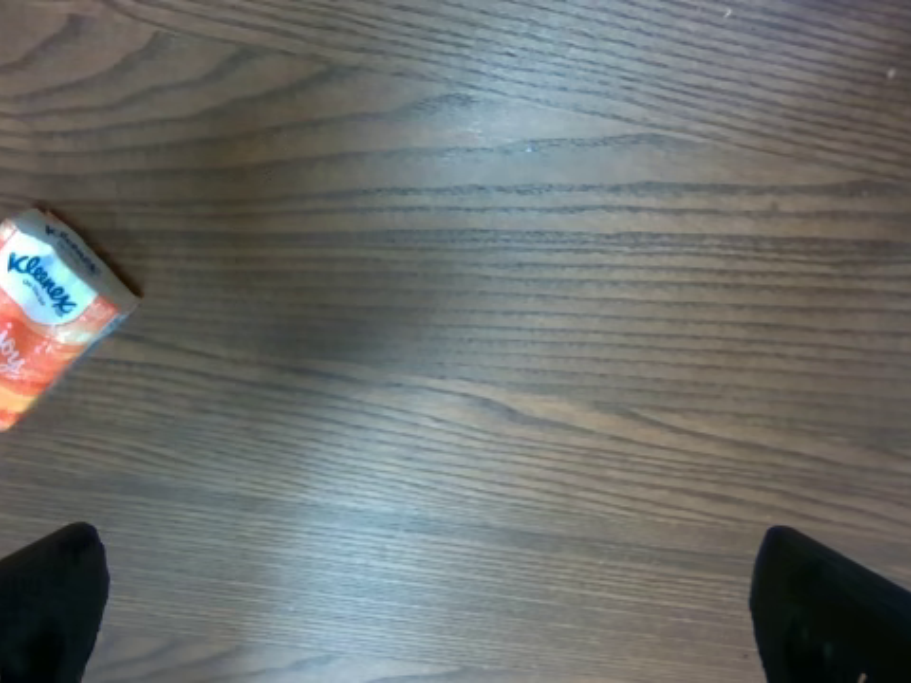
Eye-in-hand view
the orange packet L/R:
Left
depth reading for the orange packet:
23.0 centimeters
